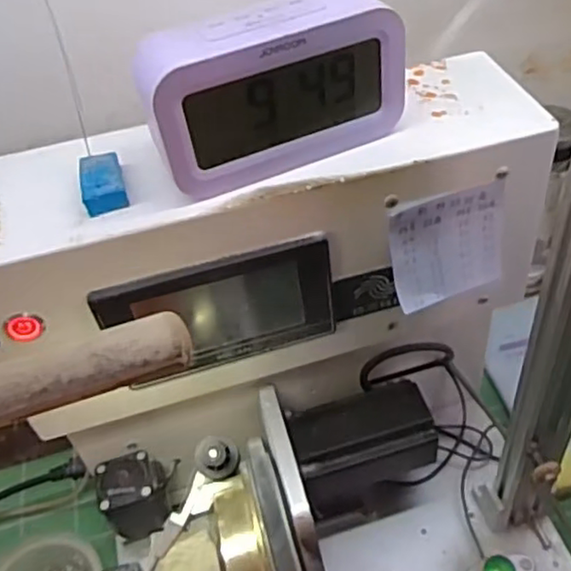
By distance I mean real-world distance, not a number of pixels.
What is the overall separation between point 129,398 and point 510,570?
305 mm

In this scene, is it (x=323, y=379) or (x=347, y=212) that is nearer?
(x=347, y=212)

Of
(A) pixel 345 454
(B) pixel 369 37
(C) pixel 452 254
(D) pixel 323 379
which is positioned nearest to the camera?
(B) pixel 369 37

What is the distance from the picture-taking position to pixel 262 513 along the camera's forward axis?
37.5cm

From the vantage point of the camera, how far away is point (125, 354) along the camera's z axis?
0.885ft

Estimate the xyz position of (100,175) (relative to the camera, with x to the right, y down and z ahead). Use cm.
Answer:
(-9.9, -6.0, 35.5)

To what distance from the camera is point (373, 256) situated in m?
0.396

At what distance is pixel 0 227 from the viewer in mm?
357

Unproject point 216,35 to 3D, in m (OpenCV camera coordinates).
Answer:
(-0.034, -0.123, 0.319)

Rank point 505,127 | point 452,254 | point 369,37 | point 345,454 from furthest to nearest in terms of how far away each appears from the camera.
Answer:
point 345,454 → point 452,254 → point 505,127 → point 369,37

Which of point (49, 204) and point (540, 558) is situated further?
point (540, 558)

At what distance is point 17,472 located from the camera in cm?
63.8

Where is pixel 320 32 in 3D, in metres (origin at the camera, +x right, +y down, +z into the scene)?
(0.018, -0.125, 0.316)

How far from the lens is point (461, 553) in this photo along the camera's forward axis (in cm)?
52.5

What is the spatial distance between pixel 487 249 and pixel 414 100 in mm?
105

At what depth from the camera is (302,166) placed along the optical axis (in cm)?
36.6

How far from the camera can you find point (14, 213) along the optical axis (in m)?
0.363

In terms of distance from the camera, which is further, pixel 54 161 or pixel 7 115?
pixel 7 115

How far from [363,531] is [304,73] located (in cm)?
38.0

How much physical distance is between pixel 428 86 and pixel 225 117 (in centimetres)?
14.9

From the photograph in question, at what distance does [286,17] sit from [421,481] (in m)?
0.405

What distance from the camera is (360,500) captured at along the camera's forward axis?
1.833ft

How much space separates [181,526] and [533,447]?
0.236 m
